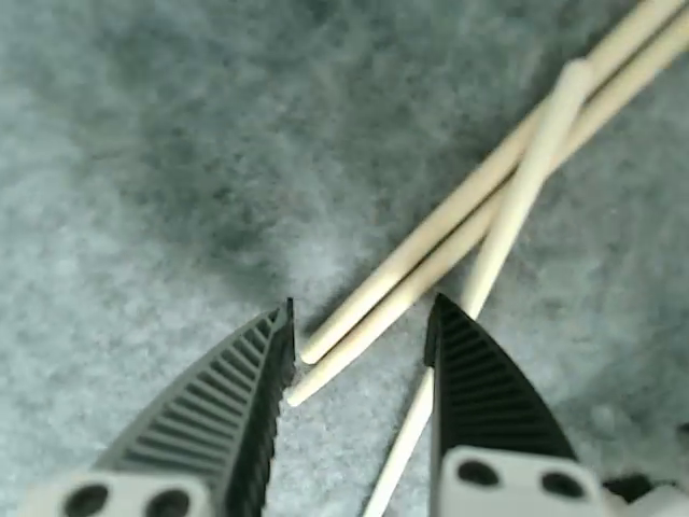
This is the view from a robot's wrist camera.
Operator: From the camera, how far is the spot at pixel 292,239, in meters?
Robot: 0.111 m
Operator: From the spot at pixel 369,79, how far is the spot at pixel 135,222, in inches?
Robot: 2.2 in
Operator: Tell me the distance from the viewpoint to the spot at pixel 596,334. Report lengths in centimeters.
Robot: 14.0 cm
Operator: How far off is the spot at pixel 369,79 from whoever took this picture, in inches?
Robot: 3.7 in
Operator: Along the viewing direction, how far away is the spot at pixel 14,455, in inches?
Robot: 5.4 in
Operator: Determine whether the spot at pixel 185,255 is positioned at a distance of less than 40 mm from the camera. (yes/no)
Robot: No
